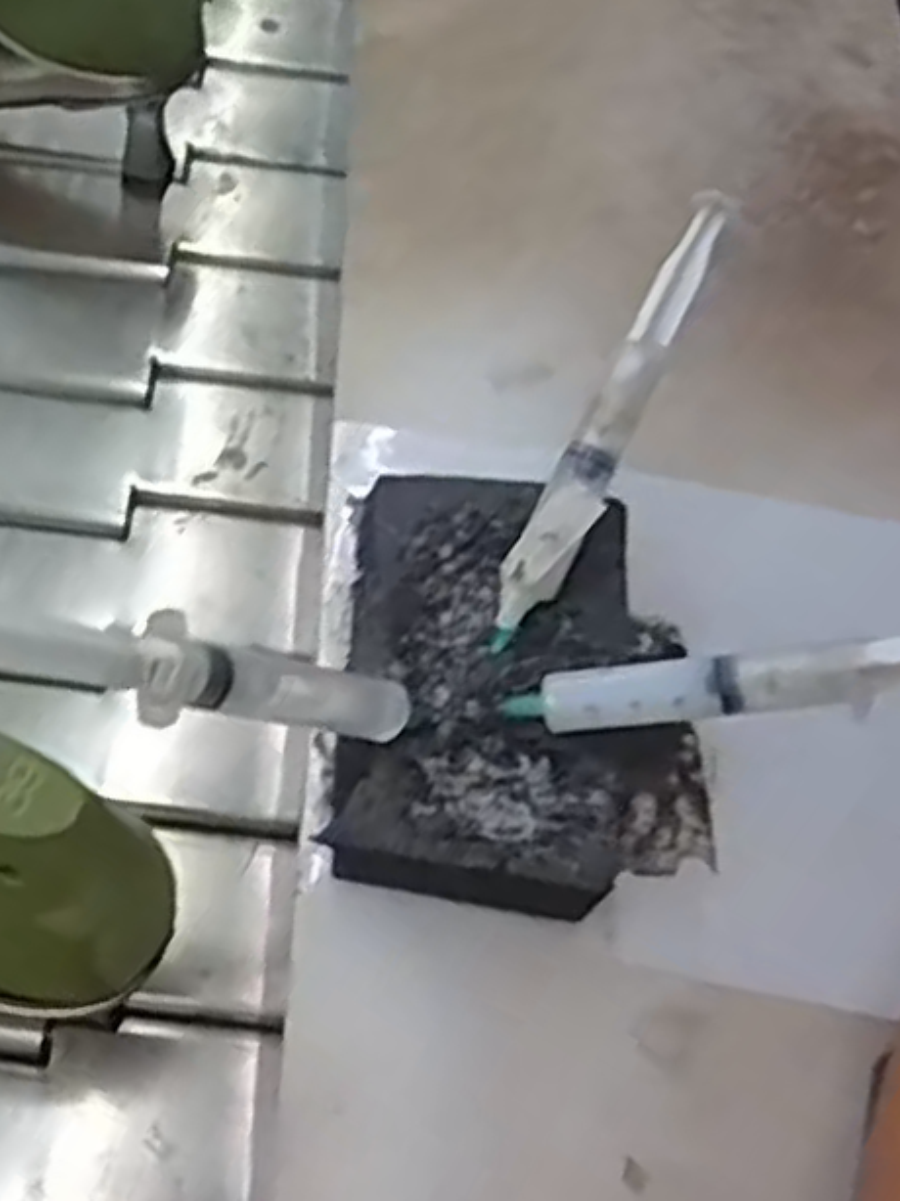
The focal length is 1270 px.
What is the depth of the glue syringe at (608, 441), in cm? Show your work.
Edge pixels: (732, 200), (491, 651)
True size ≈ 15.3 cm
Size in the image = √((732 - 491)² + (651 - 200)²) = 511 px
Depth = focal length × true size / size in the image = 1270 × 15.3 / 511 = 38.0 cm
